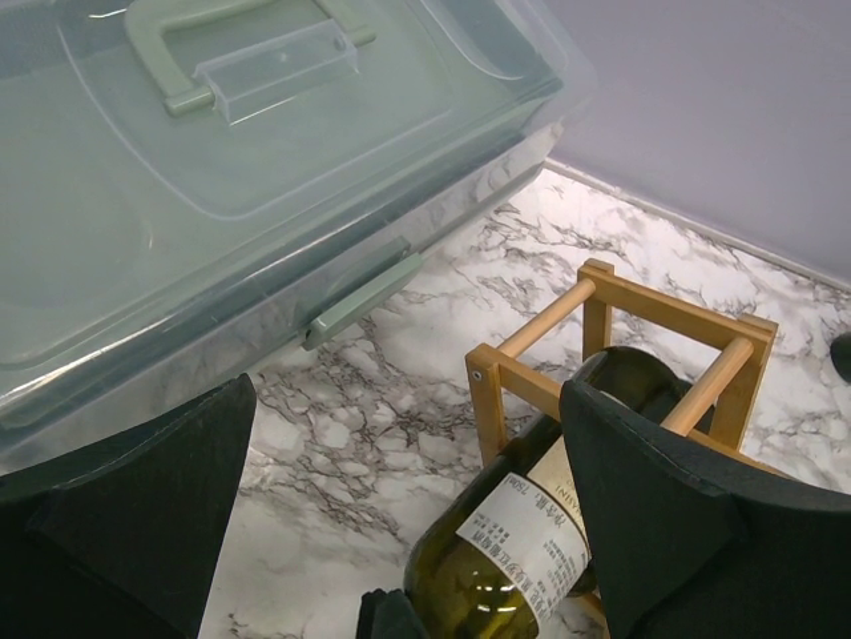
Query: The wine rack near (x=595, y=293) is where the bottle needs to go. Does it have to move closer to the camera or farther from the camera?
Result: Farther.
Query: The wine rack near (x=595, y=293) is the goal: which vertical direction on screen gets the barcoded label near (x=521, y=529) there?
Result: Up.
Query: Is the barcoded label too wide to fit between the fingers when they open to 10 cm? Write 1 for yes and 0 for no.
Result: 0
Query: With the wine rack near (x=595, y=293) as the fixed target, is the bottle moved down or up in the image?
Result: Up.
